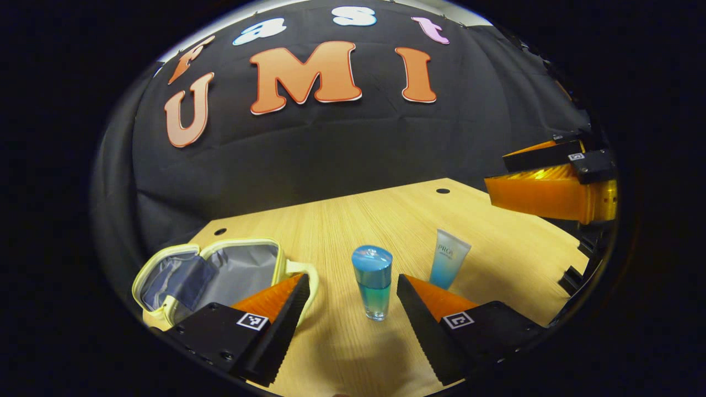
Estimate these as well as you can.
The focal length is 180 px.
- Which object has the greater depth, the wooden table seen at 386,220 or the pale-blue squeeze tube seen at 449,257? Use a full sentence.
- Of the wooden table seen at 386,220 and the pale-blue squeeze tube seen at 449,257, the more remote from the camera is the wooden table.
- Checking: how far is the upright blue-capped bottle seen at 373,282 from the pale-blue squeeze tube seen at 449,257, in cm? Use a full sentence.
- Between the upright blue-capped bottle seen at 373,282 and the pale-blue squeeze tube seen at 449,257, the distance is 10.7 centimeters.
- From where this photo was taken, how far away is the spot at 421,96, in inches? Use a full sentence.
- Relative to the camera, the spot at 421,96 sits at a depth of 21.0 inches.
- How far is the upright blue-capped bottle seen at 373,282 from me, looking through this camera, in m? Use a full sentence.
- The camera is separated from the upright blue-capped bottle seen at 373,282 by 0.148 meters.
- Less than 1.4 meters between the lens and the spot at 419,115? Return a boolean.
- True
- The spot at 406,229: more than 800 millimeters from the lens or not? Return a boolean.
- False
